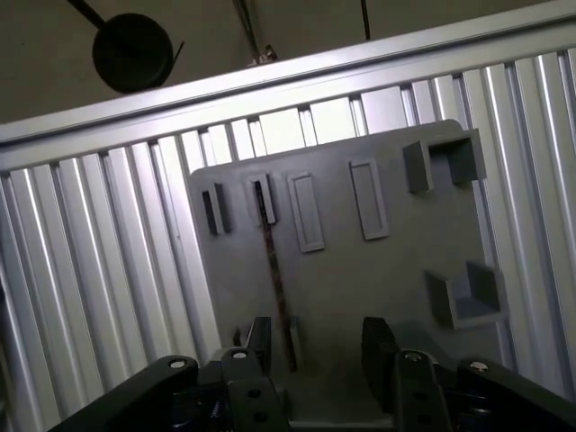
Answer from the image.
closer to viewer pixel x=169, y=111 vs pixel x=29, y=96 ... Pixel x=169, y=111
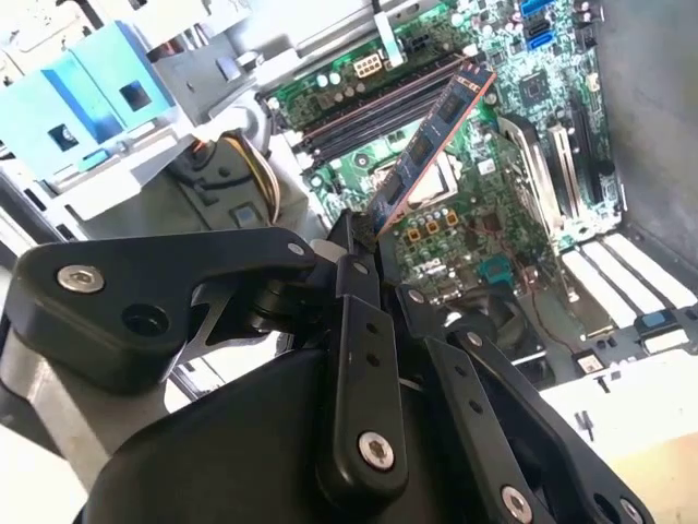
closer to viewer pixel x=52, y=423 vs pixel x=589, y=258 ... Pixel x=52, y=423
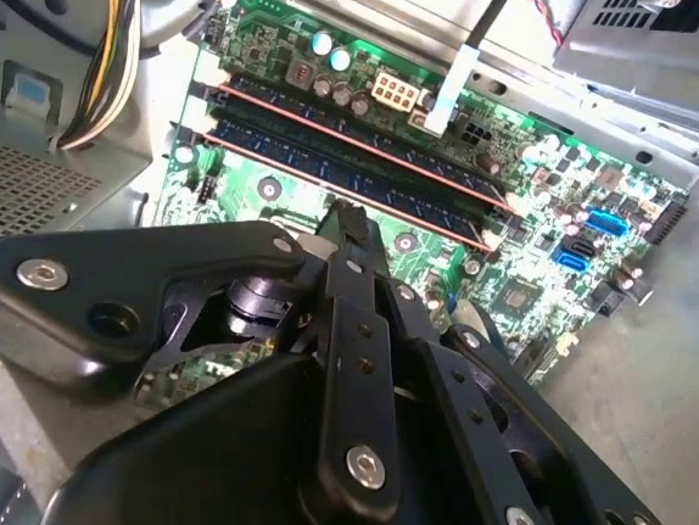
closer to viewer pixel x=449, y=155 vs pixel x=398, y=158 ... Pixel x=398, y=158
